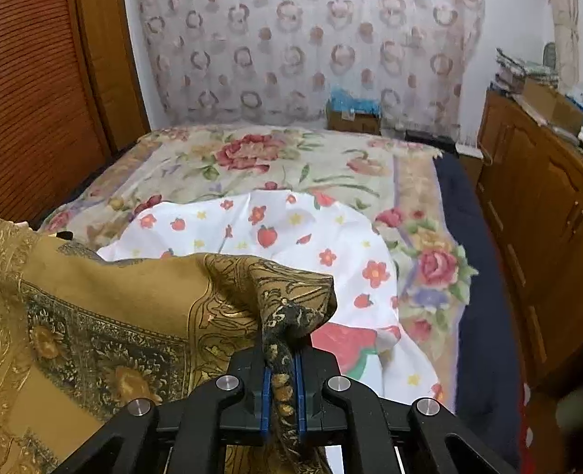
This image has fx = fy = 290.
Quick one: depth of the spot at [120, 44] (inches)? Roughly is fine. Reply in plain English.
The distance from the camera to the spot at [120, 44] is 55 inches.
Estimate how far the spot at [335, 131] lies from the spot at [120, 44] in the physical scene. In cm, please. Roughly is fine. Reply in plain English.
As the crow flies, the spot at [120, 44] to the spot at [335, 131] is 164 centimeters.
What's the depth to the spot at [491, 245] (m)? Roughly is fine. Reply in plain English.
The camera is separated from the spot at [491, 245] by 0.68 meters.
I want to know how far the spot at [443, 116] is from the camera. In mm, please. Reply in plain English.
From where the picture was taken, the spot at [443, 116] is about 1600 millimeters away.
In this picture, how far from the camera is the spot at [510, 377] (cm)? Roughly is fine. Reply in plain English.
Measured from the camera, the spot at [510, 377] is 41 centimeters away.
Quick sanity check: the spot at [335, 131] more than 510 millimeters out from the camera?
Yes
